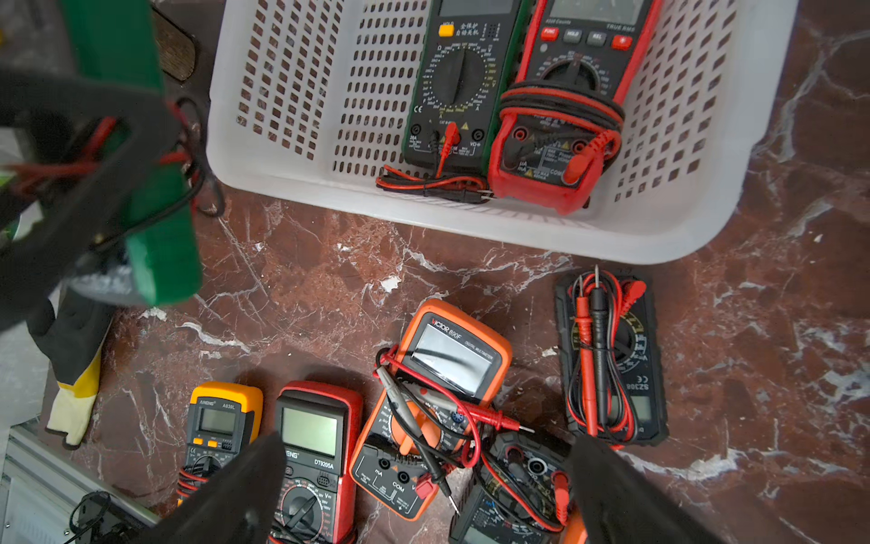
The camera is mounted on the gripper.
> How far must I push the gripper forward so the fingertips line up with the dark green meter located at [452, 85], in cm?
roughly 23.2 centimetres
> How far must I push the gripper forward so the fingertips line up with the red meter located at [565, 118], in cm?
roughly 15.5 centimetres
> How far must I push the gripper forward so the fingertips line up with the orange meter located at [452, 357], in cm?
roughly 12.2 centimetres
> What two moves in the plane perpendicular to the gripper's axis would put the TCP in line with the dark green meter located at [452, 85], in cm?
right 2.1 centimetres, then up 10.5 centimetres
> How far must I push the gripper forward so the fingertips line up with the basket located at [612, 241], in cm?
roughly 8.6 centimetres
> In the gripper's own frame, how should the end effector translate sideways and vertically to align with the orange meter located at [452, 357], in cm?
right 2.0 centimetres, then down 7.3 centimetres
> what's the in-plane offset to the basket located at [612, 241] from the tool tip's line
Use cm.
right 9.6 centimetres, then up 3.1 centimetres
